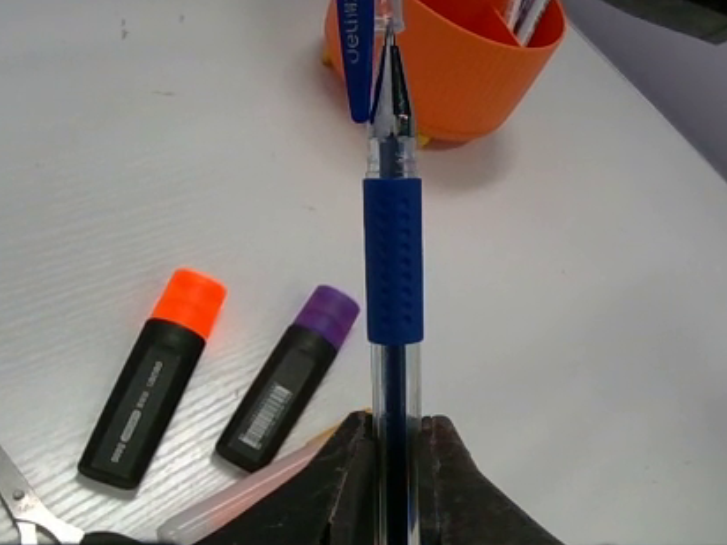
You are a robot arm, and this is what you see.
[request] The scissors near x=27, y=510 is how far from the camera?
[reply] 25.0 centimeters
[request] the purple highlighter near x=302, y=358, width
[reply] 2.6 centimeters
